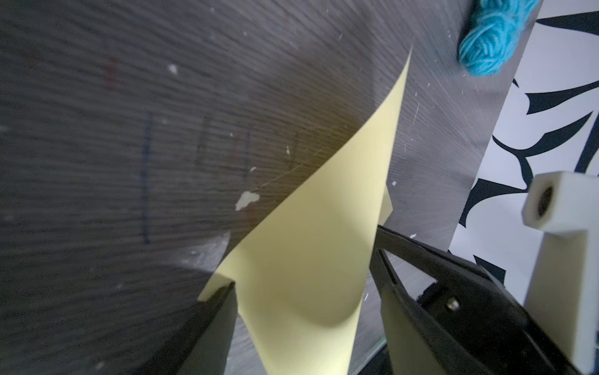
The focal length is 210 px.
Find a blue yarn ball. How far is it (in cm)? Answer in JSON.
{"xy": [487, 47], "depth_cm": 17.5}
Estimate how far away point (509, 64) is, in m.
0.361
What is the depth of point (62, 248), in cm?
5.6
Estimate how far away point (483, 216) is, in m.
0.494
